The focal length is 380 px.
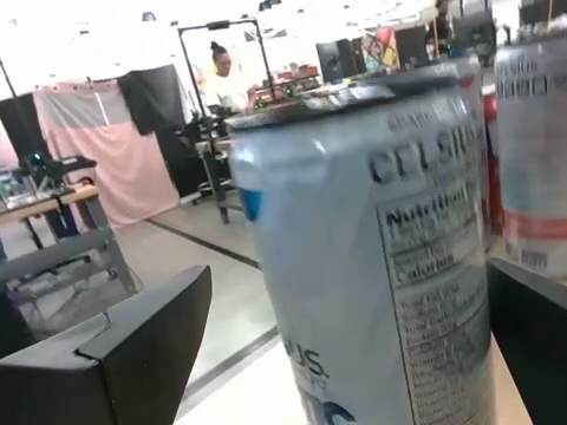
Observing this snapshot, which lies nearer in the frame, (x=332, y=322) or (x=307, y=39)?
(x=332, y=322)

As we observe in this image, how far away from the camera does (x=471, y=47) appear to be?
15.944ft

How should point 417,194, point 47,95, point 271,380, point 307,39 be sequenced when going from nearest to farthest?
point 417,194 < point 271,380 < point 47,95 < point 307,39

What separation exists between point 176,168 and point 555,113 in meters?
4.716

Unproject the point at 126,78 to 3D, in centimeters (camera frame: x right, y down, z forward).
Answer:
(-169.7, -145.9, 424.8)

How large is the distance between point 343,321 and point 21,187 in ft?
10.691

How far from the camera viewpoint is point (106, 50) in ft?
14.109

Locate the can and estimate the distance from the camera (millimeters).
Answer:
(378, 236), 71 millimeters

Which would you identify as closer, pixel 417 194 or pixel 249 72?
pixel 417 194

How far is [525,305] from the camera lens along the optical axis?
3.17 inches

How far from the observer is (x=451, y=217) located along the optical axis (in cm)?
7.3

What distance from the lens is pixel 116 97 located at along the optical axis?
434.1 cm

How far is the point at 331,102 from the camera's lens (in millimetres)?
68

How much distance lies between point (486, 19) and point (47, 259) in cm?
537.7

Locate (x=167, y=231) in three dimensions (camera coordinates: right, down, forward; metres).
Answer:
(-1.219, 0.206, 4.096)

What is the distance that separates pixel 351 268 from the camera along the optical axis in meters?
0.073

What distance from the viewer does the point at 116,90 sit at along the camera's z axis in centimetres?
433.8
